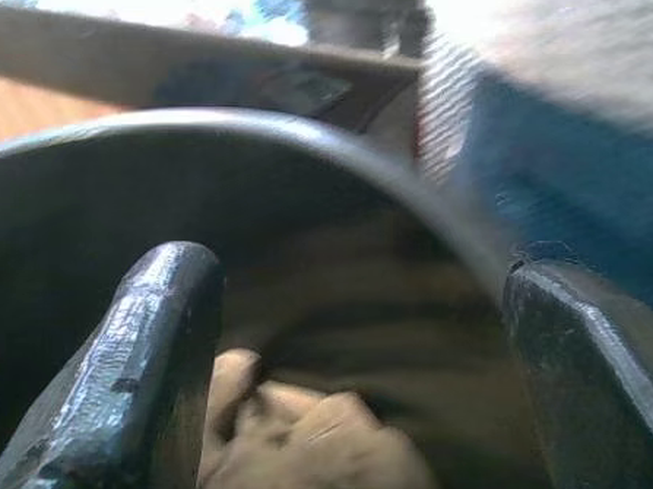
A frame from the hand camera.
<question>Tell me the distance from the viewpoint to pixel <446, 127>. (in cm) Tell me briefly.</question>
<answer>In camera coordinates, pixel <446, 127> has a depth of 30.2 cm.</answer>
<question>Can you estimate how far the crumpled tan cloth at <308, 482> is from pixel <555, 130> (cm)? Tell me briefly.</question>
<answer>The crumpled tan cloth at <308, 482> lies at a distance from pixel <555, 130> of about 17.2 cm.</answer>
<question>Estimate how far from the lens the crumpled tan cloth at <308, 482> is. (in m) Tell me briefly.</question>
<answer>In this image, the depth of the crumpled tan cloth at <308, 482> is roughly 0.256 m.</answer>
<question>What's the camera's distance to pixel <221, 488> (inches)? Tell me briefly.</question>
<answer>Pixel <221, 488> lies at roughly 10.5 in from the camera.</answer>
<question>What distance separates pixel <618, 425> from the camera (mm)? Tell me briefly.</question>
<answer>The distance from the camera to pixel <618, 425> is 67 mm.</answer>
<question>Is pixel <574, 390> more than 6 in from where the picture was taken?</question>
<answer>No</answer>
